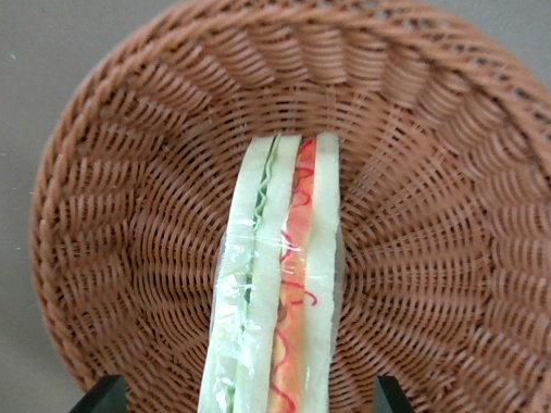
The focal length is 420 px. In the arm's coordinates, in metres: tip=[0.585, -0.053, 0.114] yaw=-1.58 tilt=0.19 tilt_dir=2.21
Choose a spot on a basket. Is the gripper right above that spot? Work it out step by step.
Basket: at (455, 253)
Where the gripper would land: (253, 382)
Offset right in the picture ≈ 0.096 m
Offset up in the picture ≈ 0.026 m
Picture right, in the arm's axes = (cos(yaw), sin(yaw)) = (cos(-1.58), sin(-1.58)) = (-0.009, -1.000)
Picture up, in the arm's axes = (-sin(yaw), cos(yaw)) = (1.000, -0.009)
Move = offset right × picture right + offset up × picture up = 0.096 × (-0.009, -1.000) + 0.026 × (1.000, -0.009) = (0.025, -0.096) m
New position = tip + move = (0.585, -0.053) + (0.025, -0.096) = (0.610, -0.149) m
Distance to move = √(0.025² + (-0.096)²) = 0.099 m
Lined up (within 0.02 m)? 0.099 ≥ 0.02, so no
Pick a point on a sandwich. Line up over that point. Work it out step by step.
Sandwich: at (276, 317)
Where the gripper would land: (253, 382)
Offset right in the picture ≈ 0.008 m
Offset up in the picture ≈ 0.023 m
Picture right, in the arm's axes = (cos(yaw), sin(yaw)) = (cos(-1.58), sin(-1.58)) = (-0.009, -1.000)
Picture up, in the arm's axes = (-sin(yaw), cos(yaw)) = (1.000, -0.009)
Move = offset right × picture right + offset up × picture up = 0.008 × (-0.009, -1.000) + 0.023 × (1.000, -0.009) = (0.023, -0.008) m
New position = tip + move = (0.585, -0.053) + (0.023, -0.008) = (0.608, -0.061) m
Distance to move = √(0.023² + (-0.008)²) = 0.024 m
Lined up already (within 0.02 m)? 0.024 ≥ 0.02, so no
